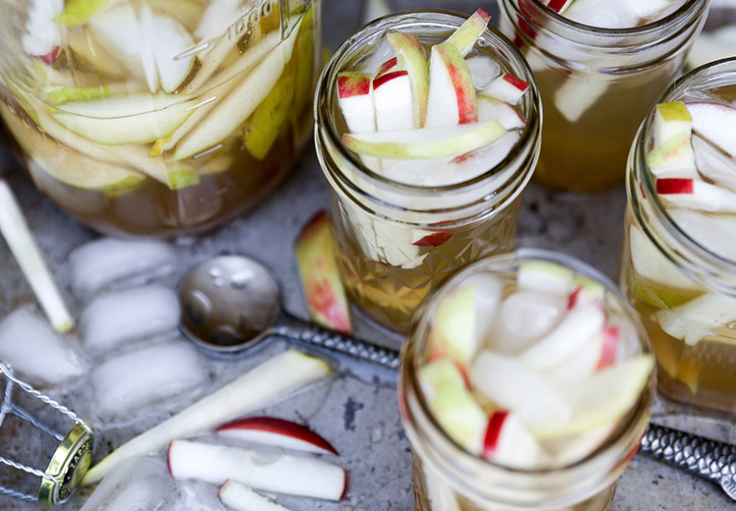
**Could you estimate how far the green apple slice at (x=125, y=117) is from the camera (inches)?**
16.8 inches

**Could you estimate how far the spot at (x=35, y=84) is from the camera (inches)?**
16.8 inches

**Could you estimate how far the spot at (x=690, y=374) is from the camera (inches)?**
17.6 inches

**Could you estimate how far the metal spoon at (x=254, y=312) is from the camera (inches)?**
19.2 inches

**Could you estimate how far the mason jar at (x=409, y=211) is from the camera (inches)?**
16.1 inches

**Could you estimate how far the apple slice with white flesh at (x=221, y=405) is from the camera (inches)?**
18.4 inches

